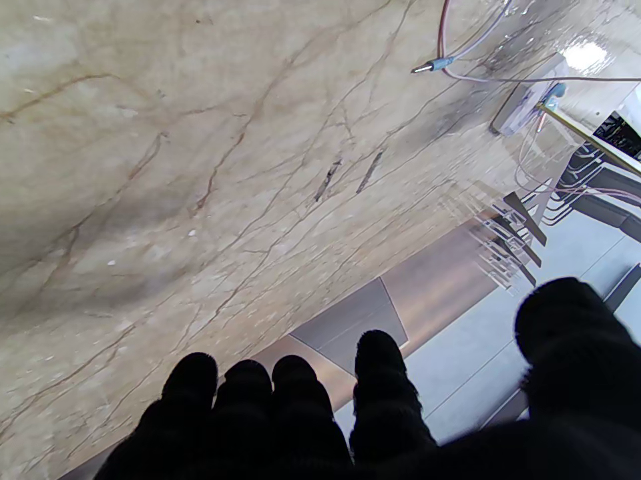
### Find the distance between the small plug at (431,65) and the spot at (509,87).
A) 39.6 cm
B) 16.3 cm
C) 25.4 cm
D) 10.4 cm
B)

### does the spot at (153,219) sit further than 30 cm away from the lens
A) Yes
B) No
B)

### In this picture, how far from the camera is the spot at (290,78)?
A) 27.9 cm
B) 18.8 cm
B)

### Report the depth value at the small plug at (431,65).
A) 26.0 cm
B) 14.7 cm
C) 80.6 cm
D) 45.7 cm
A)

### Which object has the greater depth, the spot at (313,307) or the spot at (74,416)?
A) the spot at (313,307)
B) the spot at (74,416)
A)

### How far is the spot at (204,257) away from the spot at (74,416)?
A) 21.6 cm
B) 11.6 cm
A)

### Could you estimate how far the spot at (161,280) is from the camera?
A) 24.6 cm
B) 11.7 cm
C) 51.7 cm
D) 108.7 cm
A)

